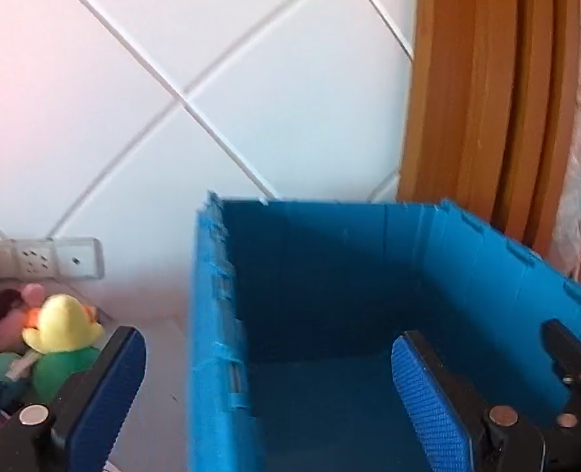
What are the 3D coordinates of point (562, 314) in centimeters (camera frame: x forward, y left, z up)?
(38.2, -31.5, -9.1)

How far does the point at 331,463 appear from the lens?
0.487 meters

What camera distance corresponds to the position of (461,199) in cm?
79.5

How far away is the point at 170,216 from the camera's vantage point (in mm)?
733

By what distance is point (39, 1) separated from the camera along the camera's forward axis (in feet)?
1.664

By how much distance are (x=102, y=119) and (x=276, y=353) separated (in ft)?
1.670

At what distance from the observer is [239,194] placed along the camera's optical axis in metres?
0.765

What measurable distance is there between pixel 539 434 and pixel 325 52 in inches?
29.93

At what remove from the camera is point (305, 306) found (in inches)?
26.02

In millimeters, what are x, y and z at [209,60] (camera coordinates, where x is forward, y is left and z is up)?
(654, 141, 310)

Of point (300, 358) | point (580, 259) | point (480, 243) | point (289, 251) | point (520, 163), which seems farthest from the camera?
point (580, 259)

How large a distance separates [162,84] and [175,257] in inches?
12.98

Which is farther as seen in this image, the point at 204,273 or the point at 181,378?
the point at 181,378

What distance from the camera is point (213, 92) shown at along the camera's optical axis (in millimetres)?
678

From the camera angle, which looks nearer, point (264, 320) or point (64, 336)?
point (64, 336)

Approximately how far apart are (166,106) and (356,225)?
0.385 m

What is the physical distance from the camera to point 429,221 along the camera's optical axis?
662 mm
